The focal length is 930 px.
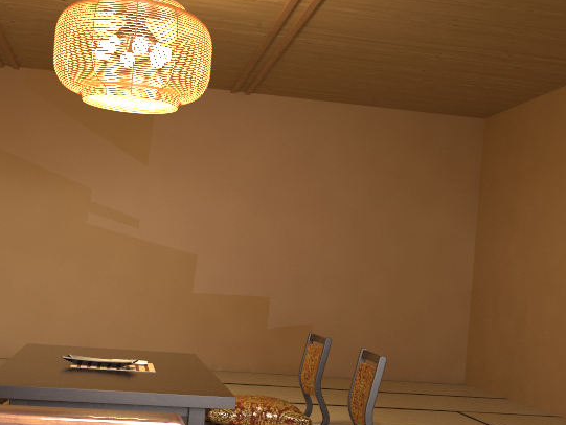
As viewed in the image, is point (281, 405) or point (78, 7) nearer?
point (78, 7)

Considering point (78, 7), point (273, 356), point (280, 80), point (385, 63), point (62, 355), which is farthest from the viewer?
point (273, 356)

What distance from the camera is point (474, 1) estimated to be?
5398 millimetres

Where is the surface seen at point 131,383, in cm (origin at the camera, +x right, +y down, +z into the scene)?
(-64, 72, 387)

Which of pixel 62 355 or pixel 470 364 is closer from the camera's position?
pixel 62 355

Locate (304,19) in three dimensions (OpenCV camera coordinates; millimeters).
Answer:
(137, -1198, 5930)

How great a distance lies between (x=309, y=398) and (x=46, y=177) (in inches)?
145

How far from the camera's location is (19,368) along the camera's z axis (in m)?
4.10

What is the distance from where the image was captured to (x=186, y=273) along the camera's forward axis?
27.0ft

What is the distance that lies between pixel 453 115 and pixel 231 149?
211 cm

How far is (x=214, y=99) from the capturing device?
27.4 ft

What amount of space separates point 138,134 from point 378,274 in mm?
2502

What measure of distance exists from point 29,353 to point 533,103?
4788 millimetres

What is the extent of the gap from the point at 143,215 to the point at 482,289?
3125mm

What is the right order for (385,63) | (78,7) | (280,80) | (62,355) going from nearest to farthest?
1. (78,7)
2. (62,355)
3. (385,63)
4. (280,80)

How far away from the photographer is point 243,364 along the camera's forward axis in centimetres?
826

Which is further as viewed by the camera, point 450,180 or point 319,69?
point 450,180

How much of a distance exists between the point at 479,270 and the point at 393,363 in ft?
3.83

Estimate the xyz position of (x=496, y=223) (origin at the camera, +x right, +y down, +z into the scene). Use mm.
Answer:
(1898, 101, 8277)

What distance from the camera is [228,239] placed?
8310 millimetres

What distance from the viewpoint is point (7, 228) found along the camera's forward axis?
7985mm

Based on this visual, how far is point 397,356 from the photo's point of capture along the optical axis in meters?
8.52

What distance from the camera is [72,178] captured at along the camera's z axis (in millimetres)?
8104
